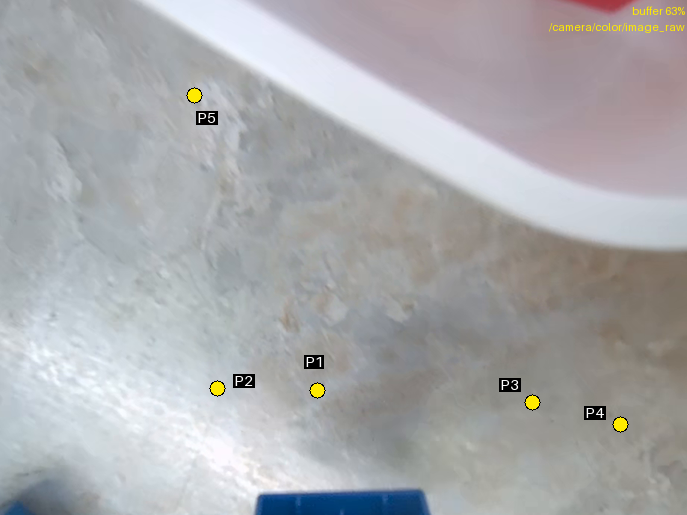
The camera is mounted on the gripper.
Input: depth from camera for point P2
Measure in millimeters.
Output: 132 millimeters
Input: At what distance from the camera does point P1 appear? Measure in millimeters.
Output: 131 millimeters
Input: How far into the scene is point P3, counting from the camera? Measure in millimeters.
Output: 132 millimeters
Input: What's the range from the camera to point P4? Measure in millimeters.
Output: 132 millimeters
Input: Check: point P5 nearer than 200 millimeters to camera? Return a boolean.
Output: true
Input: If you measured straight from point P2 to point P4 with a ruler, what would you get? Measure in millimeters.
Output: 108 millimeters
